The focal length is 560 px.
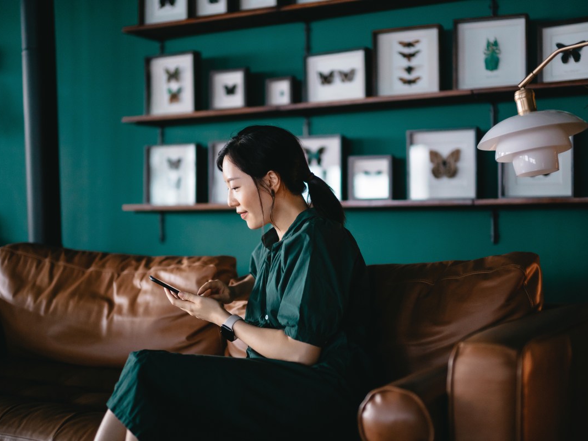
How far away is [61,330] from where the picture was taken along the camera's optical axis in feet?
7.27

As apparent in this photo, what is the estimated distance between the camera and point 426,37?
2514mm

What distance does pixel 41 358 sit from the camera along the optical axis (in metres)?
2.26

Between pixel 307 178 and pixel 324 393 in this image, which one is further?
pixel 307 178

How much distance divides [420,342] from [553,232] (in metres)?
1.07

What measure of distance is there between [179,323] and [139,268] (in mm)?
337

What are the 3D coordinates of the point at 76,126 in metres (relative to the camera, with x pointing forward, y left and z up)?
(3.43, 1.31, 0.57)

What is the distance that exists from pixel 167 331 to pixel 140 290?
216 millimetres

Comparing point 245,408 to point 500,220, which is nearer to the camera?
point 245,408

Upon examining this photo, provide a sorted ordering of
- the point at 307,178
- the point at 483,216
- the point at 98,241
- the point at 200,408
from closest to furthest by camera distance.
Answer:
the point at 200,408 → the point at 307,178 → the point at 483,216 → the point at 98,241

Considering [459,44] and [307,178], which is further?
[459,44]

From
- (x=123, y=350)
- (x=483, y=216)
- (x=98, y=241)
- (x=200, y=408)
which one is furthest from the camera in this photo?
(x=98, y=241)

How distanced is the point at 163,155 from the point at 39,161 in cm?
64

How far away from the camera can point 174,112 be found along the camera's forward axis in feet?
9.91

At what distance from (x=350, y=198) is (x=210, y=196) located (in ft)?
2.51

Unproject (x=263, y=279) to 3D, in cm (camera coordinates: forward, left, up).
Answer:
(170, 9, -18)

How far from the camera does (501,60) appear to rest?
2.40 m

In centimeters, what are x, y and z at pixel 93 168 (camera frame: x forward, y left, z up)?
(339, 119, 31)

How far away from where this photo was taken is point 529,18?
2393 mm

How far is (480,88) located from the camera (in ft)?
7.72

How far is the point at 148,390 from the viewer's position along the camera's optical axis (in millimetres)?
1255

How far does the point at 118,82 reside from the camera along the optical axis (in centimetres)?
332

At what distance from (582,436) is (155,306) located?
4.77 ft
